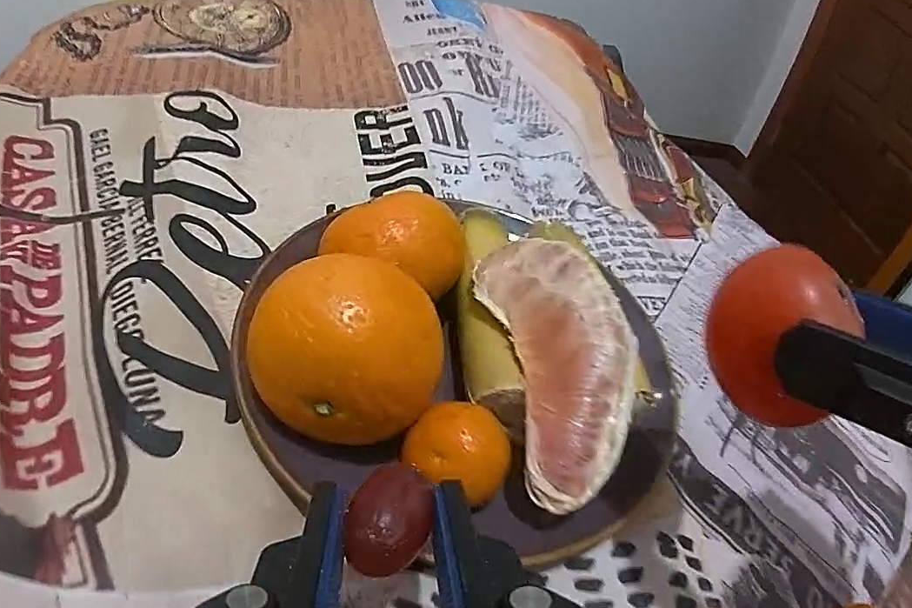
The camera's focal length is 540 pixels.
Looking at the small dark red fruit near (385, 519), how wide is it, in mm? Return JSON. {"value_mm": 20}
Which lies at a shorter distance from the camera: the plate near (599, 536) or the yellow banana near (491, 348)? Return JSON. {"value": "plate"}
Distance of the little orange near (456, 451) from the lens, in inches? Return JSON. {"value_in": 7}
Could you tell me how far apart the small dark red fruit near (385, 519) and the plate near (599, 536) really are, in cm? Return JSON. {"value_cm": 10}
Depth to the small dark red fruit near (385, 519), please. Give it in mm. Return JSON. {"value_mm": 112}
